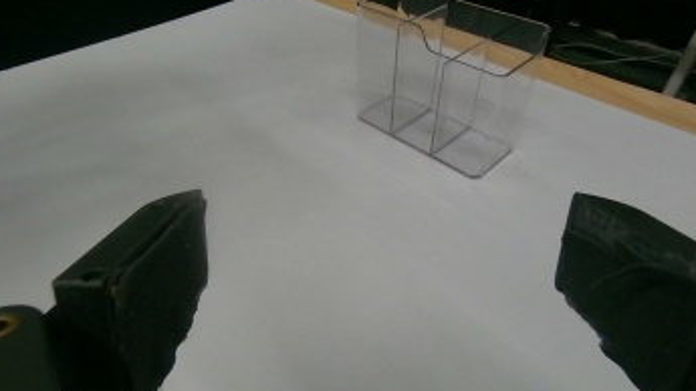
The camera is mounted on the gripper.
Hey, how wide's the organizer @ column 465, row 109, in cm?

Somewhere near 13.4 cm.

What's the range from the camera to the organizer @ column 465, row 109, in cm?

Roughly 30.3 cm.

